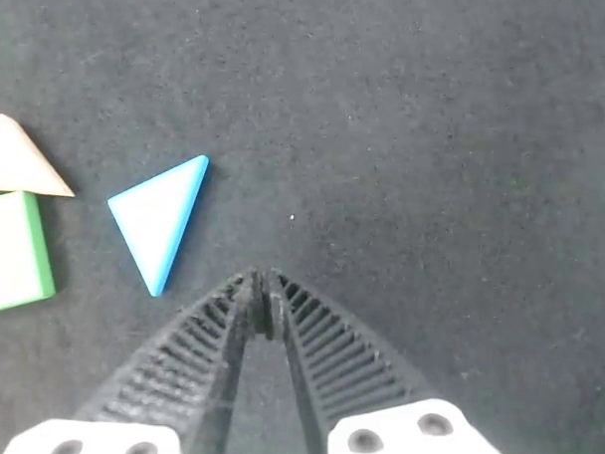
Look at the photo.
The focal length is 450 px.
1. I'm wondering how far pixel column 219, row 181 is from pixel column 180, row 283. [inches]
About 1.4 inches.
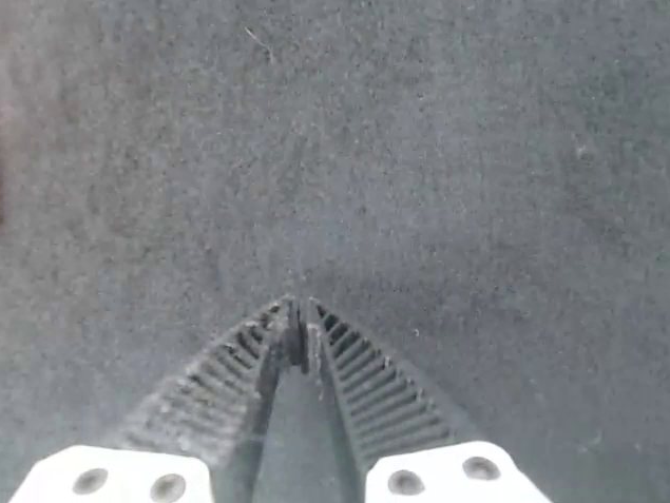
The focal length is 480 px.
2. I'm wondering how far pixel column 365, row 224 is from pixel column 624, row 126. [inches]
About 3.3 inches.
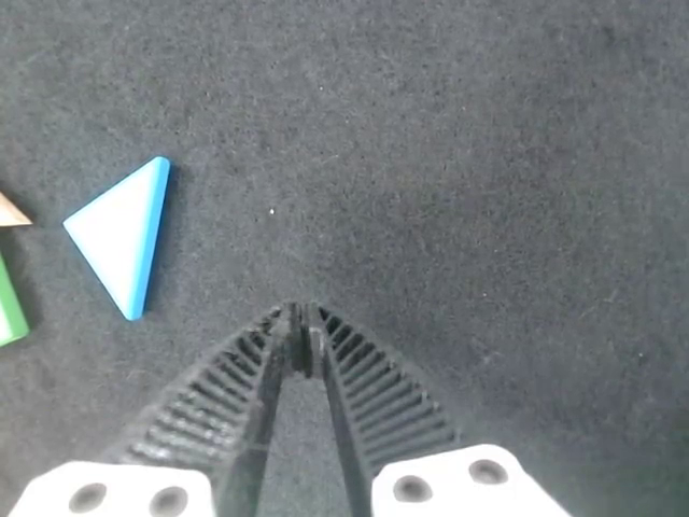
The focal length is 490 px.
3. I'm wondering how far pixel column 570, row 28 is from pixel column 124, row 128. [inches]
About 5.2 inches.
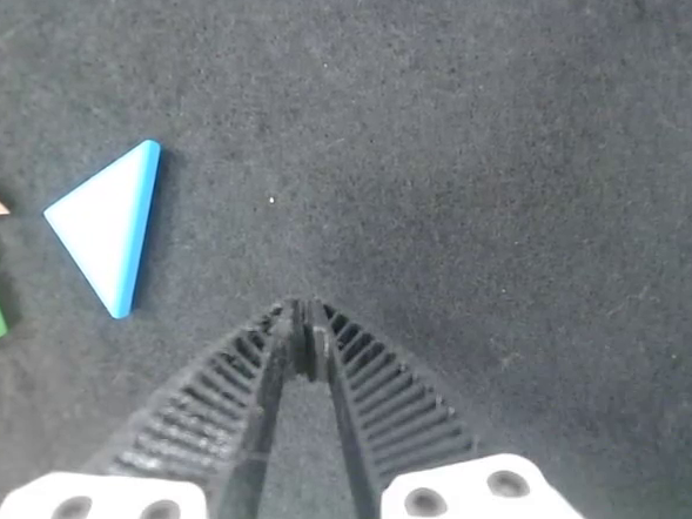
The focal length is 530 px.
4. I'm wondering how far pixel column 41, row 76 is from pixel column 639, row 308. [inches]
About 6.8 inches.
